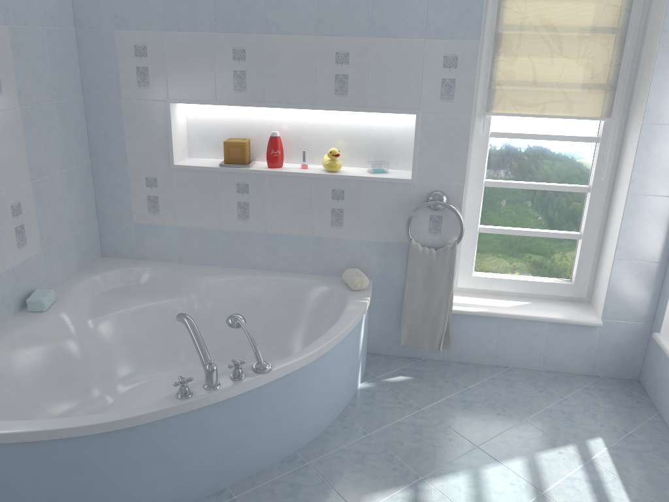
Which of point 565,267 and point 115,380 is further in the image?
point 565,267

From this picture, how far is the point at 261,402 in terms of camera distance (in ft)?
7.35

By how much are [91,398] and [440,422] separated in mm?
1611

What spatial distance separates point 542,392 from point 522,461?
579 millimetres

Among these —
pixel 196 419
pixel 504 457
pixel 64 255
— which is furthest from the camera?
pixel 64 255

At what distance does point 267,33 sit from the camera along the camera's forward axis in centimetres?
276

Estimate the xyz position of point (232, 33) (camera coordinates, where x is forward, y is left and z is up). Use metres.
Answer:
(2.79, 0.49, 1.05)

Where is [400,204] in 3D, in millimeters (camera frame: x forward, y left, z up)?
(2946, -337, 238)

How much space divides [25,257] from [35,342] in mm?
409

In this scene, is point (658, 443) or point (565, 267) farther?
point (565, 267)

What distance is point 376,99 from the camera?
9.15ft

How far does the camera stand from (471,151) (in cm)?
301

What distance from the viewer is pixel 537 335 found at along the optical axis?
3075 mm

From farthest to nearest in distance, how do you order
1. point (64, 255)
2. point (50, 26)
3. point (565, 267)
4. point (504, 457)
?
point (565, 267)
point (64, 255)
point (50, 26)
point (504, 457)

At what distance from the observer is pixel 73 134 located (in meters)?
2.94

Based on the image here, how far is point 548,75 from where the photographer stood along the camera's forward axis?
280 centimetres

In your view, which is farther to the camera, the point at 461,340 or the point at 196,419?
the point at 461,340

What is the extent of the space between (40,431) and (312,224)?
1.62 metres

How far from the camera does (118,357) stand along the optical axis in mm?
2842

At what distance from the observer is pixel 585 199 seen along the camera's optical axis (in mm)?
3000

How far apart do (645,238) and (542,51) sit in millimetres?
1034

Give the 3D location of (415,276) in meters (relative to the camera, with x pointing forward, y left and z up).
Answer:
(2.99, -0.42, -0.13)

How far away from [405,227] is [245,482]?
1.44 m
